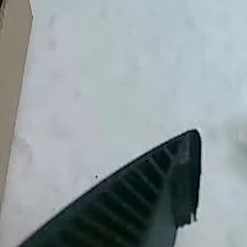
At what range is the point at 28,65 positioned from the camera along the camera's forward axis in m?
0.262

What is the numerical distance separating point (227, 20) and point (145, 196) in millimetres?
175

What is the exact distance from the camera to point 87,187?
0.227 metres

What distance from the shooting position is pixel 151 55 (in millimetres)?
262

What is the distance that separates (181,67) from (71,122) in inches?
2.11

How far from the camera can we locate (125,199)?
0.366 feet

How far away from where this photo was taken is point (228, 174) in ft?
0.742

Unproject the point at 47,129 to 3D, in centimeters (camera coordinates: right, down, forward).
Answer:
(-3.0, 0.2, 24.2)

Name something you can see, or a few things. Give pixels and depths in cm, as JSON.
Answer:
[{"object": "box", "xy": [8, 60], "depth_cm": 22.5}]

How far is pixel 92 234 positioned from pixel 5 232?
0.124m

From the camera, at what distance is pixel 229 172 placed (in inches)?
8.93

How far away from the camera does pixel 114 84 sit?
0.254 meters

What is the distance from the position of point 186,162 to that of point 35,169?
0.118 meters

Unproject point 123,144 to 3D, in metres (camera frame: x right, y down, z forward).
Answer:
(0.000, 0.008, 0.237)

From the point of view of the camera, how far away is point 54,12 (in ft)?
0.918
